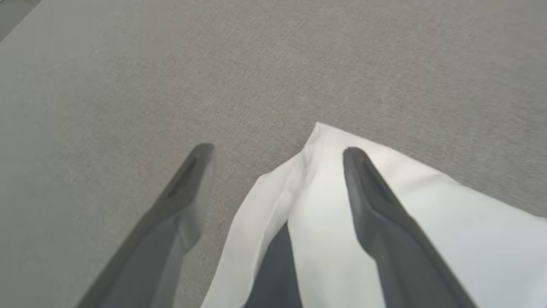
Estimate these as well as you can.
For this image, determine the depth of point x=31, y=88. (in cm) 37.7 centimeters.
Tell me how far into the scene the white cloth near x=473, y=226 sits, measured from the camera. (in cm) The white cloth near x=473, y=226 sits about 19.3 centimeters away.
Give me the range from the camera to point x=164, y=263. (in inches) 2.8 inches, roughly.
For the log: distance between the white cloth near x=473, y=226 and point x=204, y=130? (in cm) roughly 20.9 centimeters
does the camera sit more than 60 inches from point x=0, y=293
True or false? false
